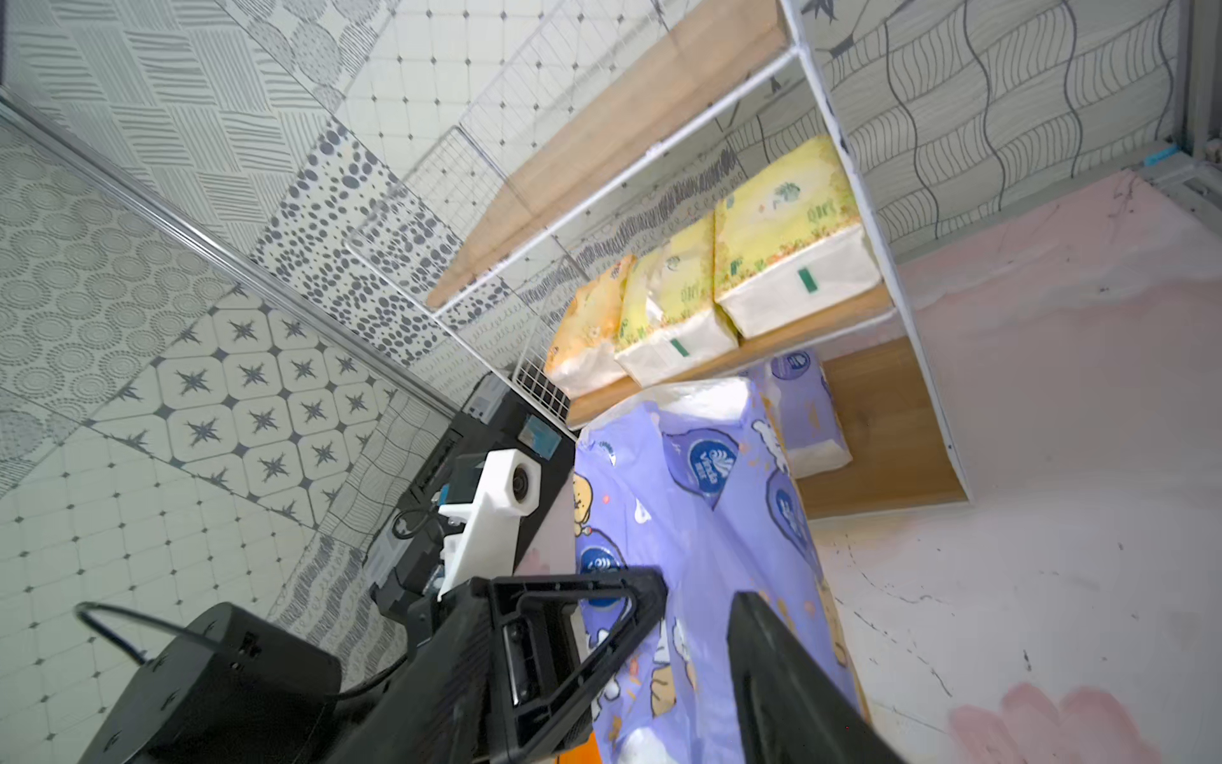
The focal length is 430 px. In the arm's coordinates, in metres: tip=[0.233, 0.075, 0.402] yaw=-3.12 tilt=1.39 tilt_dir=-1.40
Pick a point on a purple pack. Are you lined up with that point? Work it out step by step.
Purple pack: pixel (685, 495)
Spot straight below the gripper: below the picture
Gap right in the picture ≈ -0.008 m
Gap up in the picture ≈ 0.067 m
Picture right, in the arm's axes = (cos(yaw), sin(yaw)) = (cos(-3.12), sin(-3.12)) = (-1.000, -0.022)
Picture up, in the arm's axes = (-sin(yaw), cos(yaw)) = (0.022, -1.000)
Move = gap right · picture right + gap up · picture up = -0.008 · (-1.000, -0.022) + 0.067 · (0.022, -1.000) = (0.009, -0.067) m
New position = tip + move = (0.233, 0.075) + (0.009, -0.067) = (0.242, 0.008) m
Distance to move = √(0.009² + (-0.067)²) = 0.068 m
Lined up (within 0.02 m)? 0.068 ≥ 0.02, so no
